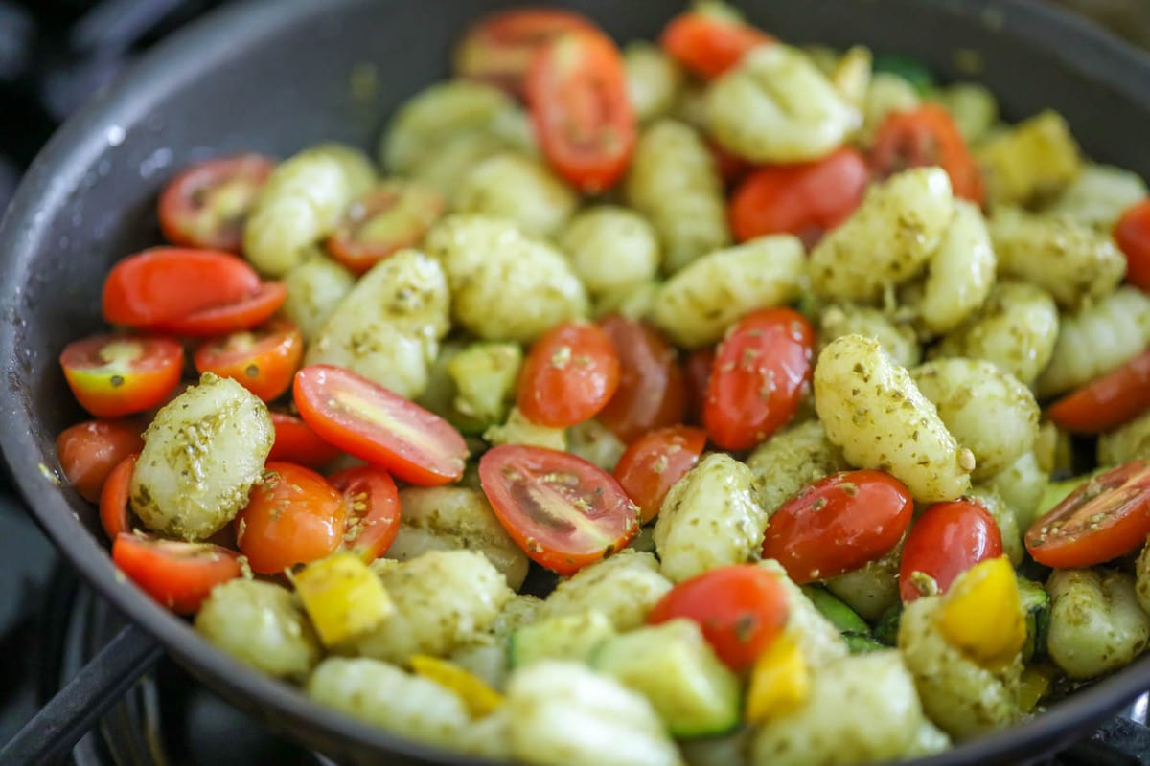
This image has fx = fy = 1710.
Is it the case that the zucchini piece at <675, 677> lies farther from the camera than the surface at <770, 94>? (Y/N)
=> N
depth of the yellow squash piece at <984, 614>
=> 25.6 cm
Find out if the halved cherry tomato at <379, 426> is farther than 70 cm from the camera
(Y/N)
=> N
In this picture, how far from the camera is the tomato flesh at <557, 506>?
=> 29.1 cm
What depth does the camera see the potato gnocchi piece at <886, 420> at?
=> 28.1 cm
What's the depth of the surface at <223, 162> in this frame?
=> 35.6 cm
What's the range from the camera to the surface at <1041, 101>?
=> 36.9 cm
